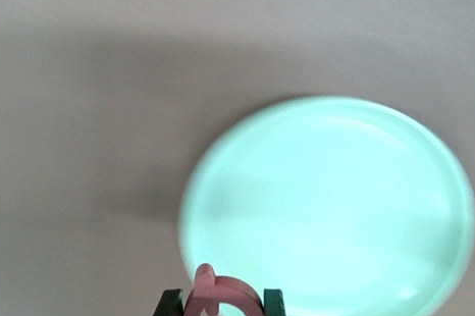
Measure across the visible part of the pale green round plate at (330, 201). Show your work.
Physical size ≈ 20.2 cm
Edges: (208, 150), (460, 279)
Apparent size = sqrt((460 - 208)^2 + (279 - 150)^2) = 283 px
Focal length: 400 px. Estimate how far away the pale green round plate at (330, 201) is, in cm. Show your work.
Depth = focal length * physical size / apparent size = 400 * 20.2 / 283 = 28.6 cm
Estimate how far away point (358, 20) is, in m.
0.252
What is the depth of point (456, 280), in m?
0.279
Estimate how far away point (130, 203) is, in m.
0.299
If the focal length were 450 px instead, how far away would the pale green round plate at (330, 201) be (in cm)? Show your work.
Depth = focal length * physical size / apparent size = 450 * 20.2 / 283 = 32.1 cm
